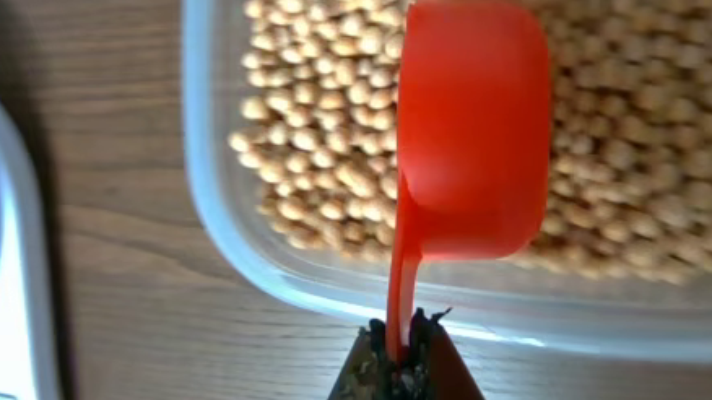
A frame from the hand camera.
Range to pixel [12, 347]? 25.4 centimeters
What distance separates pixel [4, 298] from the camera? 25.0 centimeters
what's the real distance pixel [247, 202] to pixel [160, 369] 14.7 centimeters
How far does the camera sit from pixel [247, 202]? 14.7 centimeters
